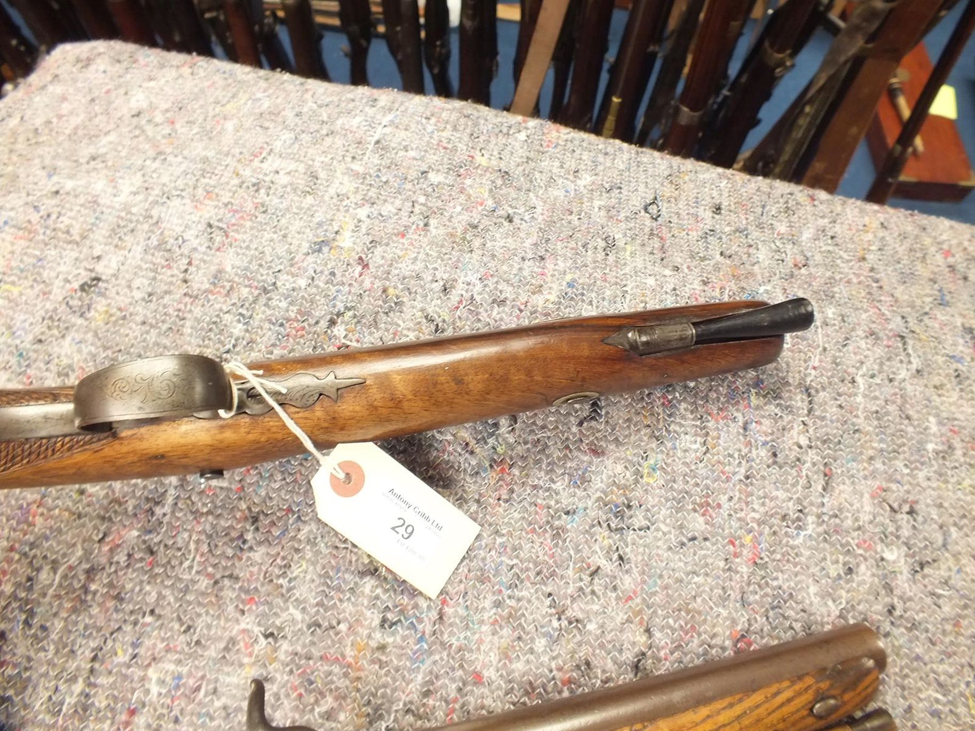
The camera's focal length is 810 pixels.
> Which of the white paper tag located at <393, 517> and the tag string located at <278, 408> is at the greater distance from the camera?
white paper tag
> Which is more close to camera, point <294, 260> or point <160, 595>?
point <160, 595>
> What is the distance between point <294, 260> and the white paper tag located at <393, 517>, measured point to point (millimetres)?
169
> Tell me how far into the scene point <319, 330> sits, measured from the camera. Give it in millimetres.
453
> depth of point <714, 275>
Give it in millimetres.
479
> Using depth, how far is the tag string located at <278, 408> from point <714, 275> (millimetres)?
274
